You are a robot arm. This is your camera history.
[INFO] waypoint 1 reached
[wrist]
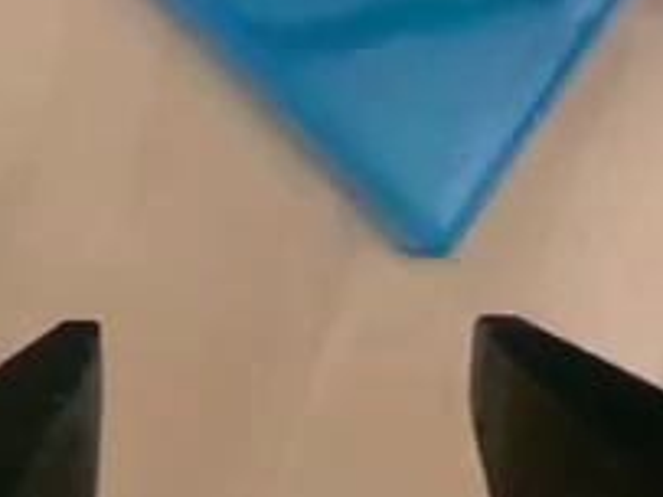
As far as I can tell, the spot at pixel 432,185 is 236 mm from the camera.
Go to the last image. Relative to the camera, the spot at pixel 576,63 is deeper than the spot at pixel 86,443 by 163 mm.
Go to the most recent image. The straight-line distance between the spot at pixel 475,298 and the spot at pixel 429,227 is 23 mm.
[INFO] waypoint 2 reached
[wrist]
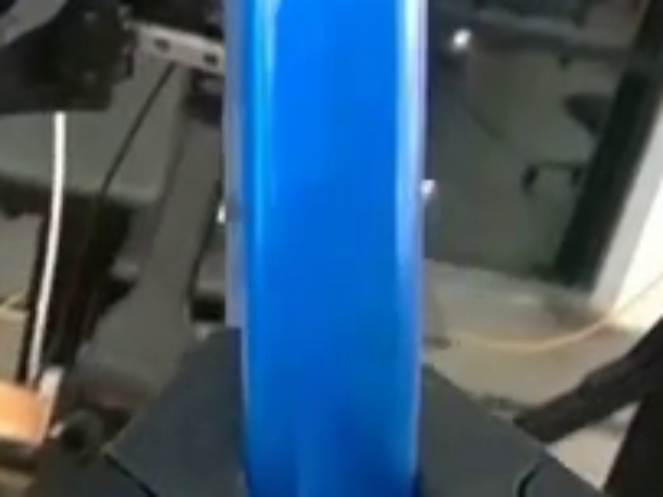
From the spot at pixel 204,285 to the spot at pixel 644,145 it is 3348 mm.
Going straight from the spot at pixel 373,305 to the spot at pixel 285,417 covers 9 mm.
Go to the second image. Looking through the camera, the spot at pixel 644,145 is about 3881 mm away.
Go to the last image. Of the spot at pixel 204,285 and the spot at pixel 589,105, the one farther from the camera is the spot at pixel 589,105.
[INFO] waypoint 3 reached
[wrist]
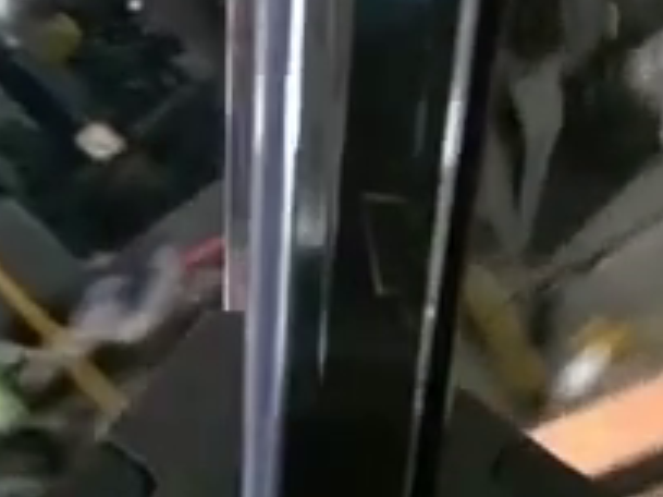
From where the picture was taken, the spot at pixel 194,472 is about 71 mm away.
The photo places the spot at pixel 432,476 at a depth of 72 mm.
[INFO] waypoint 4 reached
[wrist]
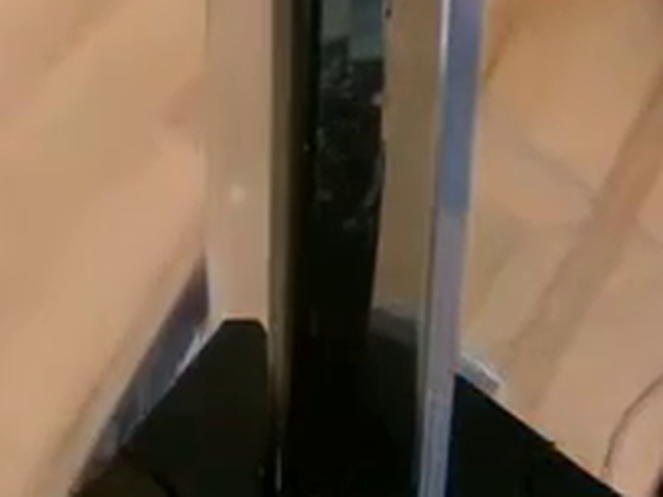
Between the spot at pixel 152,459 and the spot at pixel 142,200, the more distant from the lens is the spot at pixel 142,200.
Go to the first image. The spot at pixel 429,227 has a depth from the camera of 236 mm.
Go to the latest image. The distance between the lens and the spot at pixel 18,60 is 425 mm.
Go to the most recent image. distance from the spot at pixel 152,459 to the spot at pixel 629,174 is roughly 538 mm
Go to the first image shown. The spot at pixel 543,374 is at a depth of 93 mm.
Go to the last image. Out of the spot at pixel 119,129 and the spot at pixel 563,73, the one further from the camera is the spot at pixel 563,73.
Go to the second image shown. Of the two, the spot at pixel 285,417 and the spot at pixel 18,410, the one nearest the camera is the spot at pixel 285,417.
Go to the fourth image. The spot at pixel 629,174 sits 581 mm from the camera.
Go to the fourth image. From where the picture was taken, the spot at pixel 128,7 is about 460 mm away.
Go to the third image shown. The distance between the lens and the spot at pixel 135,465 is 71 mm.
